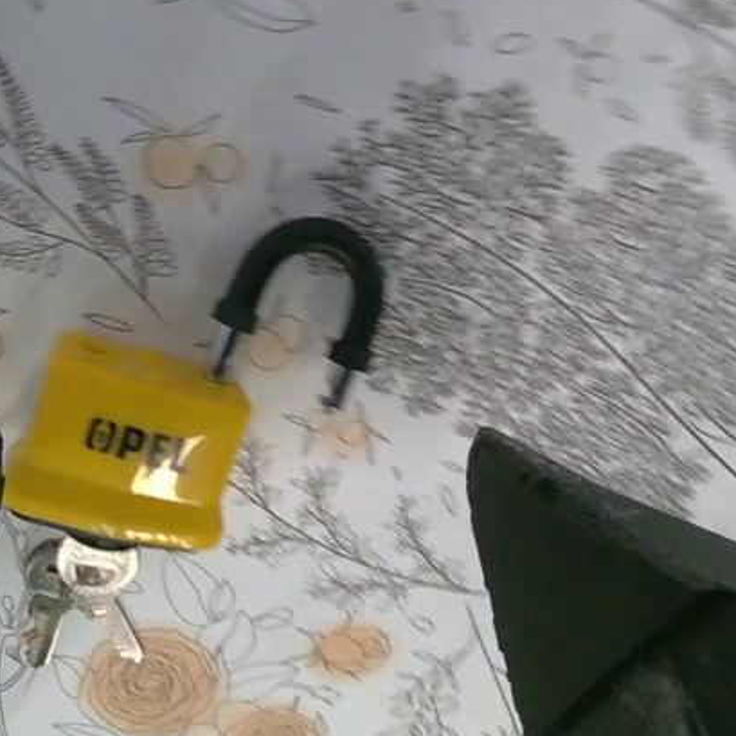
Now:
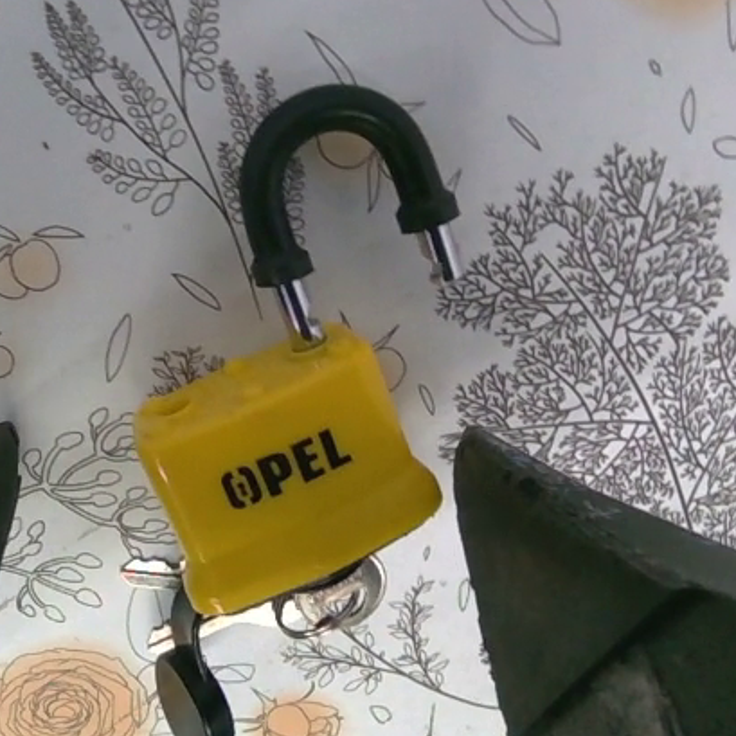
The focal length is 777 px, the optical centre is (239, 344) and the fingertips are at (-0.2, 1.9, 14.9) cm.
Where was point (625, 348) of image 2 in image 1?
[496, 245]
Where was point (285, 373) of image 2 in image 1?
[182, 383]
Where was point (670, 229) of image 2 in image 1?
[489, 131]
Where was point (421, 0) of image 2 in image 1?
[183, 37]
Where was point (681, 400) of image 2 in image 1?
[574, 272]
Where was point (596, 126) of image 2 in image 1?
[377, 74]
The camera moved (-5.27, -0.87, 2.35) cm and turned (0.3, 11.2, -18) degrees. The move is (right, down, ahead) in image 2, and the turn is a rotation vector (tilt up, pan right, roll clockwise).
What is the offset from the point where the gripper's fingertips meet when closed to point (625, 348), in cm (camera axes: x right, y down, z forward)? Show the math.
In image 1: (496, 245)
Lens distortion: small
With the camera's turn undone = (496, 245) rotated by (-0.3, -11.2, 18) degrees = (354, 311)
Disparity in x = 354 - 625 = -271 px
Pixels from centre = 354 - 239 = 115 px
Depth = (focal length * move right - pixels from centre * move ahead) / disparity = (777 * (-5.27) - 115 * 2.35) / (-271) = (-4094.79 - 270.25) / (-271) = -4365.04 / (-271) = 16.1 cm
Right of the camera = (x - centre x) * depth / focal length = (625 - 239) * 16.1 / 777 = 8.0 cm
Down from the camera = (y - centre y) * depth / focal length = (348 - 344) * 16.1 / 777 = 0.1 cm
Offset = (right, down, depth) - fingertips = (8.0, 0.1, 16.1) - (-0.2, 1.9, 14.9) = (8.2, -1.8, 1.2) cm
Between the fingers? no
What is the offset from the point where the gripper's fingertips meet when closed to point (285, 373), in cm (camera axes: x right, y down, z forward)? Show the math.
In image 1: (182, 383)
Lens distortion: small
With the camera's turn undone = (182, 383) rotated by (-0.3, -11.2, 18) degrees = (17, 344)
Disparity in x = 17 - 285 = -268 px
Pixels from centre = 17 - 239 = -222 px
Depth = (focal length * move right - pixels from centre * move ahead) / disparity = (777 * (-5.27) - (-222) * 2.35) / (-268) = (-4094.79 - (-521.7)) / (-268) = -3573.09 / (-268) = 13.3 cm
Right of the camera = (x - centre x) * depth / focal length = (285 - 239) * 13.3 / 777 = 0.8 cm
Down from the camera = (y - centre y) * depth / focal length = (373 - 344) * 13.3 / 777 = 0.5 cm
Offset = (right, down, depth) - fingertips = (0.8, 0.5, 13.3) - (-0.2, 1.9, 14.9) = (1.0, -1.4, -1.6) cm
Between the fingers? no
